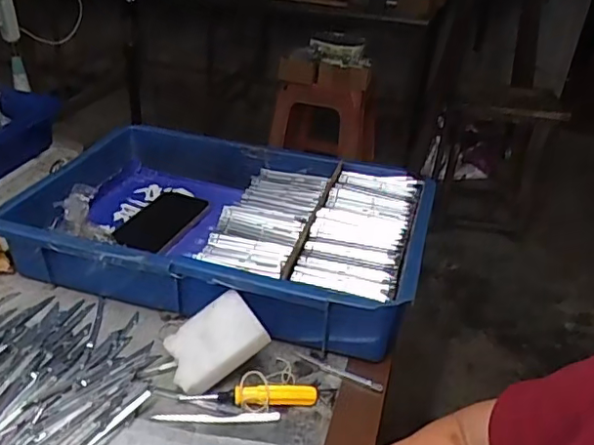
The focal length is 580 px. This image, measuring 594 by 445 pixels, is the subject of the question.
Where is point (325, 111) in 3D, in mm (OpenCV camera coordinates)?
(86, -333, 1732)

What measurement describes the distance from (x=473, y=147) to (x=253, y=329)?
1504 mm

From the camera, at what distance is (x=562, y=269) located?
177.8 centimetres

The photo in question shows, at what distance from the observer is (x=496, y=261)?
1707 mm

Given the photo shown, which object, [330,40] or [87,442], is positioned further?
[330,40]

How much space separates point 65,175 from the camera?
2.127ft

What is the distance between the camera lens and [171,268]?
0.523 metres

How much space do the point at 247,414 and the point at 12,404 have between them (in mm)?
184

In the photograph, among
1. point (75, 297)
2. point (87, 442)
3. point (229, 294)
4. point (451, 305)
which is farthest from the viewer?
point (451, 305)

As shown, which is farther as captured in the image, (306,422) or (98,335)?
(98,335)

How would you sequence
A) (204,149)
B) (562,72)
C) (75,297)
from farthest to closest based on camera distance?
(562,72), (204,149), (75,297)

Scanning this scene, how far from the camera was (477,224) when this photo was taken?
5.794ft

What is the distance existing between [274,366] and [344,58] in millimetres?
1180

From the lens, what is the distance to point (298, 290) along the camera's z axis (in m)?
0.499

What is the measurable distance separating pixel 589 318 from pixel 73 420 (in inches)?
54.03

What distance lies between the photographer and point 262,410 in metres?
0.476

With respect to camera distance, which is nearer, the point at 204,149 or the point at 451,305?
the point at 204,149

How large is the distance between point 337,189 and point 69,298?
31.0 cm

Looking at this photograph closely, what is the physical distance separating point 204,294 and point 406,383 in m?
0.828

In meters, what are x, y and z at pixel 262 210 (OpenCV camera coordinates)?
(-0.039, -0.014, 0.643)

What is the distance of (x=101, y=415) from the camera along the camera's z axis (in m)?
0.448

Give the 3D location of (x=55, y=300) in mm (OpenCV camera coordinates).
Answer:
(-246, 79, 579)

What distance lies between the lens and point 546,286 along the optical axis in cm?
162.1
